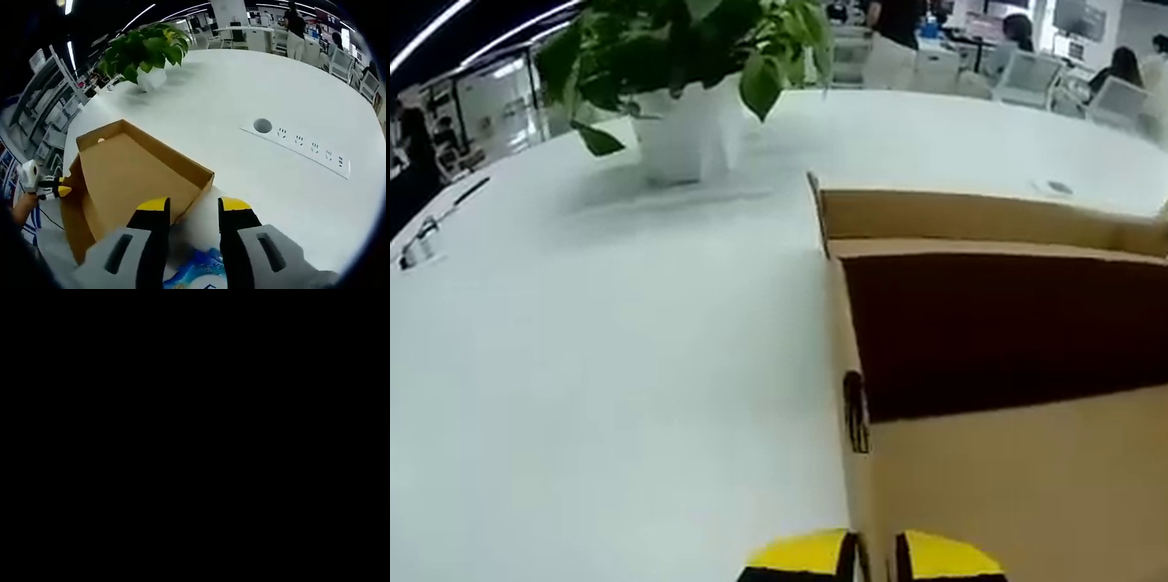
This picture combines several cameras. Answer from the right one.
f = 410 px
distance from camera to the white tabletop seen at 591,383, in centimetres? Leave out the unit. 25.3
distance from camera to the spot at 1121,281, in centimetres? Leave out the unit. 15.3
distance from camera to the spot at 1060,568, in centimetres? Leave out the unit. 11.0
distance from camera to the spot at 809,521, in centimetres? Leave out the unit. 16.6
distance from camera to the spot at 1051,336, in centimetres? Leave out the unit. 17.2
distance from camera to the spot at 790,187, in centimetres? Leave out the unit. 44.7
